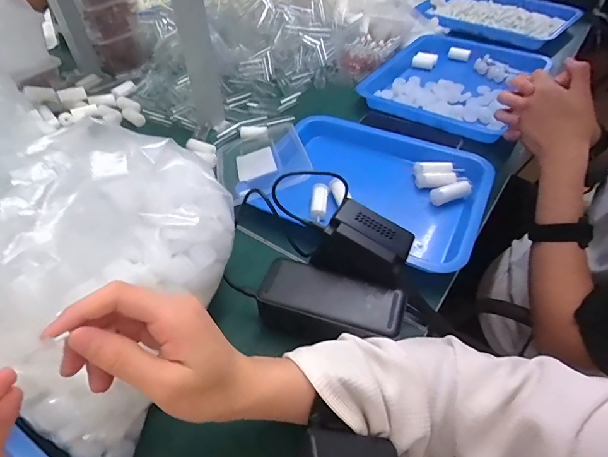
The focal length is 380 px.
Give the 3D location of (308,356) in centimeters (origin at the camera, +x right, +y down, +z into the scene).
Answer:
(0.3, 9.2, 27.5)

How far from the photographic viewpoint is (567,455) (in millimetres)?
236

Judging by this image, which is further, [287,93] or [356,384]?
[287,93]

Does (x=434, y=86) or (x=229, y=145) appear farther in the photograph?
(x=434, y=86)

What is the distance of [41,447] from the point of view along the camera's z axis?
26.8 centimetres

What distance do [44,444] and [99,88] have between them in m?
0.617

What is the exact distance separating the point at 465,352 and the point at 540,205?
0.282 m

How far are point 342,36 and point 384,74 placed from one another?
207 mm

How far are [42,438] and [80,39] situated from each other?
2.294 ft

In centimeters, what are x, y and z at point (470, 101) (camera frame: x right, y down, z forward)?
(28.6, -21.8, 65.6)

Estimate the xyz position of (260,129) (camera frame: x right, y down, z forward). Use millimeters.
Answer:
(-68, -154, 593)

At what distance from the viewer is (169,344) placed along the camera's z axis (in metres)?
0.226

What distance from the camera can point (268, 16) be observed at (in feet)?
2.527

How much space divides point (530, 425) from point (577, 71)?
0.383 m

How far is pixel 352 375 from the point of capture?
0.865 feet

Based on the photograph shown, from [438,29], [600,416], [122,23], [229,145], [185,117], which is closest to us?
[600,416]

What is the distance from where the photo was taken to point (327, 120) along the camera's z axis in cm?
57.7

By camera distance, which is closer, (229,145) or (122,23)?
(229,145)

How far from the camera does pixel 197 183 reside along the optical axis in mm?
355

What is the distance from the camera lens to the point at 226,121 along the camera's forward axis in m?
0.629

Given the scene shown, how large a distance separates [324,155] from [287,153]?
105mm

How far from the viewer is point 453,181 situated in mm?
493

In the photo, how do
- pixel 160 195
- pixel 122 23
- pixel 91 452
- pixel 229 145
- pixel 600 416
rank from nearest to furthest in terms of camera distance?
pixel 600 416 → pixel 91 452 → pixel 160 195 → pixel 229 145 → pixel 122 23
